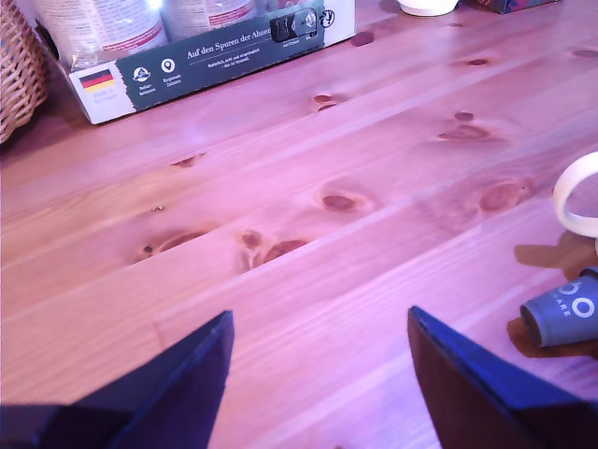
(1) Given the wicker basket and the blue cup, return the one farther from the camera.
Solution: wicker basket
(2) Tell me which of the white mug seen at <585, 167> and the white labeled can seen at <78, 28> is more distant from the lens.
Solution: white labeled can
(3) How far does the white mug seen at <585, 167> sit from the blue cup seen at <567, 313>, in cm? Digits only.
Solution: 7.3
